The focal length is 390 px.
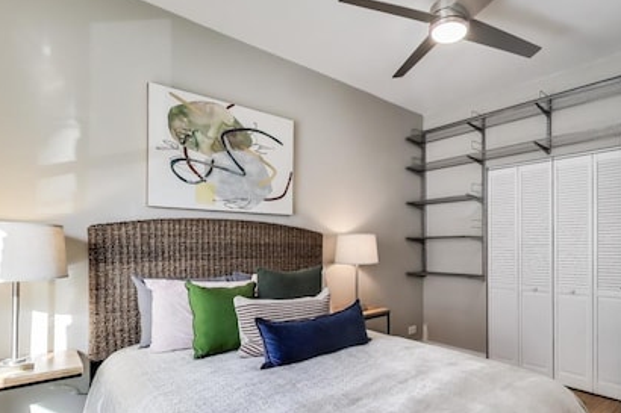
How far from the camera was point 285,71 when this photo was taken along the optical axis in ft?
11.1

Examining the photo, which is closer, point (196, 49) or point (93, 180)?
point (93, 180)

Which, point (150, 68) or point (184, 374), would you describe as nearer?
point (184, 374)

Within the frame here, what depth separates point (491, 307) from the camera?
11.6ft

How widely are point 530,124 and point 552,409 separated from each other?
2.90 meters

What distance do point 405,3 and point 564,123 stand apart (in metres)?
1.85

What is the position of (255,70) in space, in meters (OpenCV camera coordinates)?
(-0.40, -1.04, 3.21)

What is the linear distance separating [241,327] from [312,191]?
1.65 metres

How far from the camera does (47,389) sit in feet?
7.28

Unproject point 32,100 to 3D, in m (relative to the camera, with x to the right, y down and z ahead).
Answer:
(-1.48, -0.55, 2.37)

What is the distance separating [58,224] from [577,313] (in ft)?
12.4

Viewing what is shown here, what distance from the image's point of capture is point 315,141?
3529 millimetres

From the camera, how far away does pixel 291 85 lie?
11.2 ft

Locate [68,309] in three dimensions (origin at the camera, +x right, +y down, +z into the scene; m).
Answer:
(-1.36, 0.61, 2.35)

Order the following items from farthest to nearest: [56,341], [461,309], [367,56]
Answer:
[461,309]
[367,56]
[56,341]

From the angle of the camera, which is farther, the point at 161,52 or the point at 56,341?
the point at 161,52

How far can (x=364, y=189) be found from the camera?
151 inches

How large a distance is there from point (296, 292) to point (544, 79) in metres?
2.95

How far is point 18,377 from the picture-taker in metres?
1.84

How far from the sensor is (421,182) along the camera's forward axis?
173 inches

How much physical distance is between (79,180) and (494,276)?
3418 mm

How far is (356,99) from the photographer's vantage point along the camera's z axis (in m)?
3.86

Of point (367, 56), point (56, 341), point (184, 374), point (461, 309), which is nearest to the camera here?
point (184, 374)
